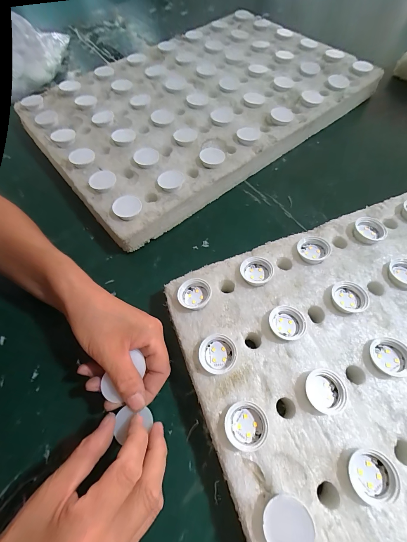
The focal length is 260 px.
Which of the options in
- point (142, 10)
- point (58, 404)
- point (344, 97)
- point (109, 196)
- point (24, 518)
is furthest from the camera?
point (142, 10)

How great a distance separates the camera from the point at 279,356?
9.32 inches

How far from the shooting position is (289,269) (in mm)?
278

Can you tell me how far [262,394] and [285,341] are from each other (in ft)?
0.172

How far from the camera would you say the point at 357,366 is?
0.231 m

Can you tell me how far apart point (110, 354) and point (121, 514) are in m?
0.102

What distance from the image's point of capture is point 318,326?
249 millimetres

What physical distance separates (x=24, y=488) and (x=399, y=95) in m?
0.847

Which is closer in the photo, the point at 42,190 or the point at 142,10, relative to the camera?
the point at 42,190

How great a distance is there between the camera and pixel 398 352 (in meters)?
0.233

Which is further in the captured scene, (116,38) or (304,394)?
(116,38)

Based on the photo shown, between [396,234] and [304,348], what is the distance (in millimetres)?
182

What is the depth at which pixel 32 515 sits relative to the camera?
0.528 ft

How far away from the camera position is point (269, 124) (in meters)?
0.401

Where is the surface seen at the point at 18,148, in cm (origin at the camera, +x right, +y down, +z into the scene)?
(-32.4, -21.4, 44.6)

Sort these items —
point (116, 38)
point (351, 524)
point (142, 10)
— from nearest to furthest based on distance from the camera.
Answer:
point (351, 524) → point (116, 38) → point (142, 10)

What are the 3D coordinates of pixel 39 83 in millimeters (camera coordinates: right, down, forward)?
(-346, -396, 538)

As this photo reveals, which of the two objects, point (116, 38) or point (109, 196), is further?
point (116, 38)

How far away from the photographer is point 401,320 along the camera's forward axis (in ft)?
0.815

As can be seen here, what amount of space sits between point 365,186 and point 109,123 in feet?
1.362

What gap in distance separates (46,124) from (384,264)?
1.716ft

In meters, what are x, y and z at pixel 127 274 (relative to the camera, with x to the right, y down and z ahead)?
(-0.097, 0.004, 0.326)

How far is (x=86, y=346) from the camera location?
0.711 ft
